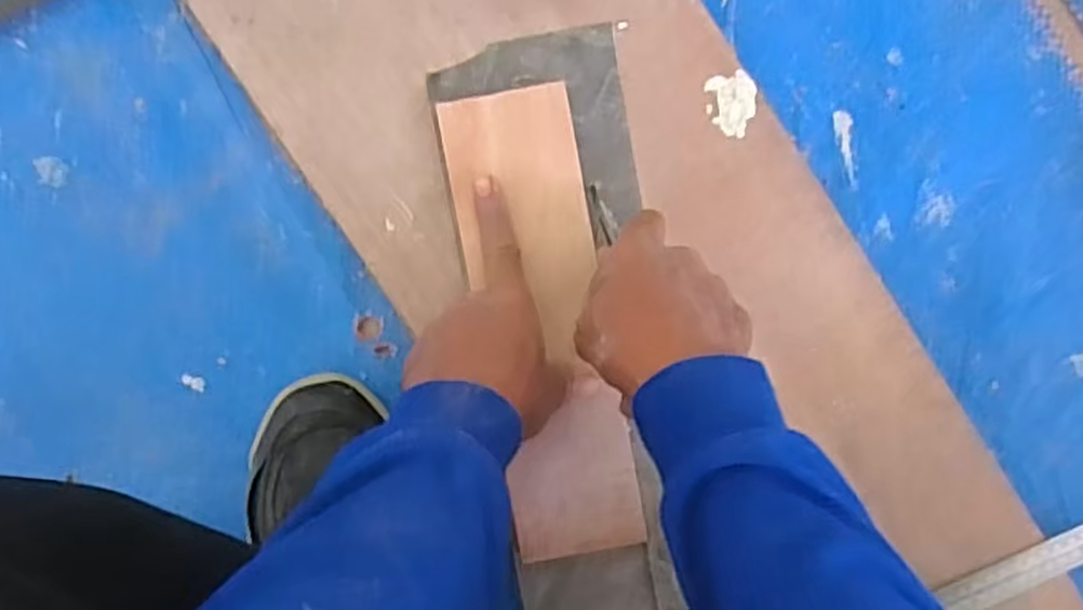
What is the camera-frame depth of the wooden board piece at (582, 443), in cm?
52.8
